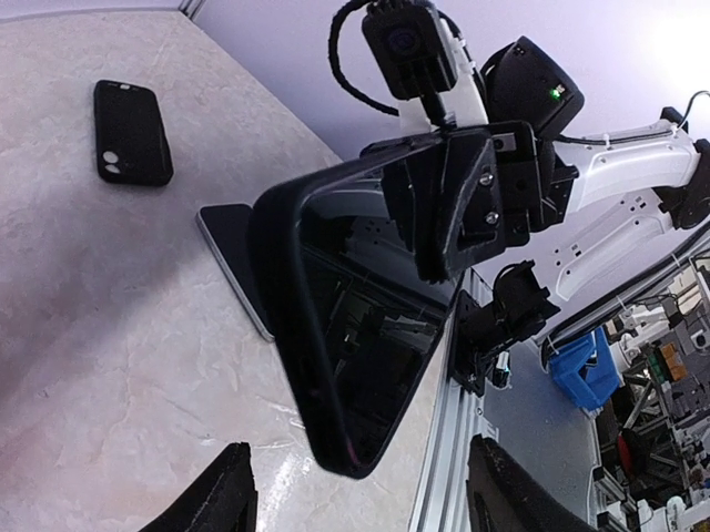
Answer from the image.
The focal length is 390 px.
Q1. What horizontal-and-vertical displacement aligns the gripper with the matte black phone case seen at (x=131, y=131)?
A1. 8.9 inches left, 2.5 inches up

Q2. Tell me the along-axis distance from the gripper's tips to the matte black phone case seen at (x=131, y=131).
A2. around 11.7 inches

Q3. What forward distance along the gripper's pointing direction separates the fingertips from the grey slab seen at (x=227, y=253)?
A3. around 9.9 inches

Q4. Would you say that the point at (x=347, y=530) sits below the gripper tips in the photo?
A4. yes

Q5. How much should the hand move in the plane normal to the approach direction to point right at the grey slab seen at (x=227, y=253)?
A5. 4.6 inches left, 2.1 inches down

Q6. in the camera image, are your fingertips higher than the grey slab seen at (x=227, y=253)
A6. no

